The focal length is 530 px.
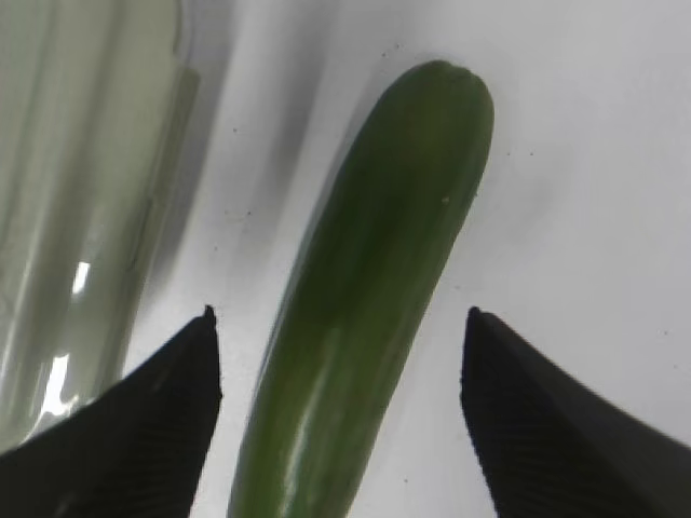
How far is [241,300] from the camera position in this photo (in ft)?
0.601

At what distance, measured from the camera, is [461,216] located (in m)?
0.159

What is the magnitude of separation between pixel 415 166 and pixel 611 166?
92mm

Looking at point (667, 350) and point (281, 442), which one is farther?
point (667, 350)

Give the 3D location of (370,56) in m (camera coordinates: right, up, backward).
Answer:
(0.008, 0.061, -0.178)

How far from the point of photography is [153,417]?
0.265ft

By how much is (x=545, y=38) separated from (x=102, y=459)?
181 mm

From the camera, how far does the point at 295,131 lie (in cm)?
17.8

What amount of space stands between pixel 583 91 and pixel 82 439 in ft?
0.605

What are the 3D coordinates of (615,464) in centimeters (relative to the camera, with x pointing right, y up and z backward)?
(3.3, -2.8, -6.6)

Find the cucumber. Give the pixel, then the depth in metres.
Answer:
(378,281), 0.146 metres

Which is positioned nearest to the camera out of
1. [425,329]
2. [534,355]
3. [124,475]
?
[124,475]

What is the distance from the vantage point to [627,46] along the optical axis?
18.8 centimetres

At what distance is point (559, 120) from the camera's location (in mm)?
189

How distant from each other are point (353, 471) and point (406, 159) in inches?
3.69

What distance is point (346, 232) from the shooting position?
0.145 metres

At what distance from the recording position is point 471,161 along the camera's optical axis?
0.503 ft

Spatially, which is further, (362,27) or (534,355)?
(362,27)
